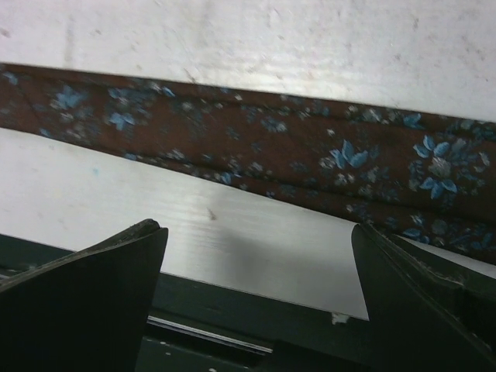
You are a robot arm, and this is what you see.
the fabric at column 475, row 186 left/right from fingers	Right by 89 mm
